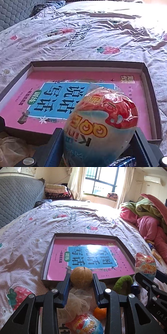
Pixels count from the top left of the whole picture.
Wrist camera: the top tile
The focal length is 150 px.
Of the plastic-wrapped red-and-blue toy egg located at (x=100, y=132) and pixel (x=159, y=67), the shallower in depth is the plastic-wrapped red-and-blue toy egg located at (x=100, y=132).
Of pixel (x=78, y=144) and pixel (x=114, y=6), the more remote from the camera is pixel (x=114, y=6).
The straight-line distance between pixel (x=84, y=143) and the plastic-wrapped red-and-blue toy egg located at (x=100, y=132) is 1.2 centimetres.
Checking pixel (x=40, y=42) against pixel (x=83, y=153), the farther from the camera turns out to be pixel (x=40, y=42).
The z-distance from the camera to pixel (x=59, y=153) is 9.4 centimetres.
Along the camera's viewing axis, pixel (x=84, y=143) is 9.0 centimetres out.
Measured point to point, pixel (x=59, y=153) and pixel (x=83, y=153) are 1.6 centimetres apart.
